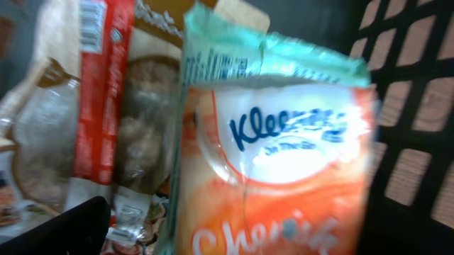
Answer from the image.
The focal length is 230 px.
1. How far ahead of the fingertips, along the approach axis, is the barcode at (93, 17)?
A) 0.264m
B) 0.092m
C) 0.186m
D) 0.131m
B
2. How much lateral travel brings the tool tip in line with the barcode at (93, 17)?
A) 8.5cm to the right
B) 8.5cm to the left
B
